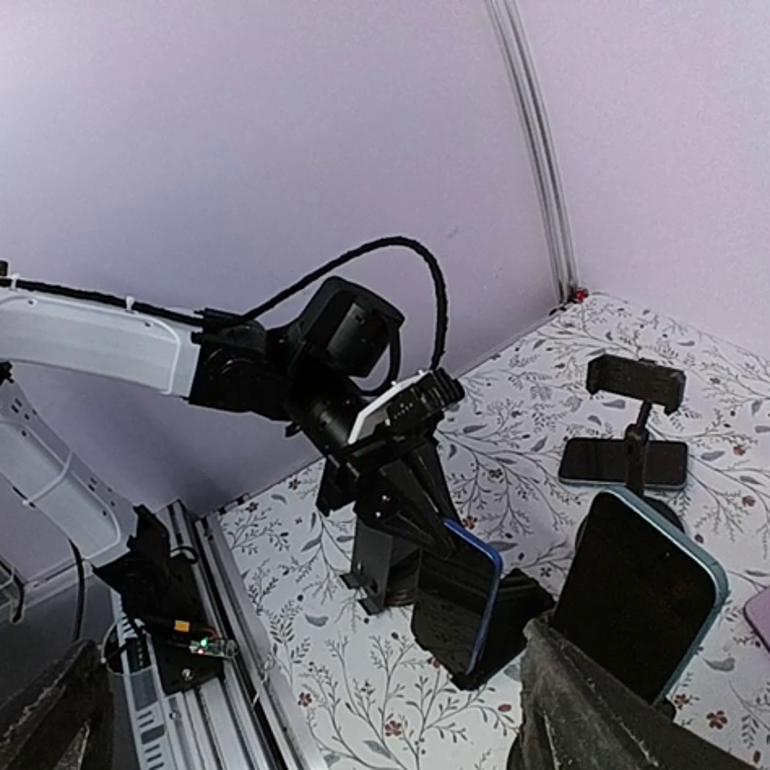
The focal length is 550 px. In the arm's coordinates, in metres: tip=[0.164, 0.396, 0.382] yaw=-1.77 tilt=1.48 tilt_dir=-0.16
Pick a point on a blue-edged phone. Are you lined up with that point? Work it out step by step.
Blue-edged phone: pixel (458, 585)
Spot straight below the gripper: below the image
Error right in the image ≈ 0.021 m
Error up in the image ≈ 0.197 m
Image right, in the arm's axes = (cos(yaw), sin(yaw)) = (cos(-1.77), sin(-1.77)) = (-0.198, -0.980)
Image up, in the arm's axes = (-sin(yaw), cos(yaw)) = (0.980, -0.198)
Move = error right * image right + error up * image up = 0.021 * (-0.198, -0.980) + 0.197 * (0.980, -0.198) = (0.189, -0.060) m
Goal = tip + move = (0.164, 0.396) + (0.189, -0.060) = (0.353, 0.336) m
Length of the move = sqrt(0.189^2 + (-0.060)^2) = 0.198 m
Lined up (within 0.02 m)? 0.198 >= 0.02, so no
